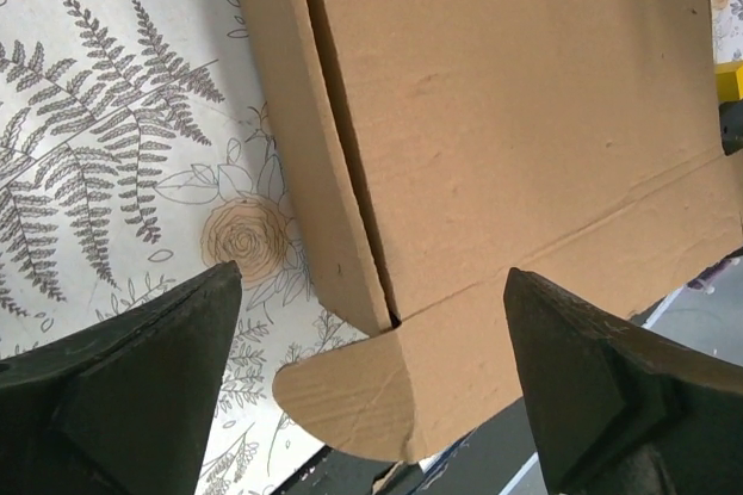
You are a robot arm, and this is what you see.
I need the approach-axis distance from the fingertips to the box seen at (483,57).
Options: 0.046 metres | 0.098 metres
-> 0.098 metres
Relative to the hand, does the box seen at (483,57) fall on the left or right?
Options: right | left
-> right
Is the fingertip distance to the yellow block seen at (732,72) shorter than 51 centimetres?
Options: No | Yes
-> Yes
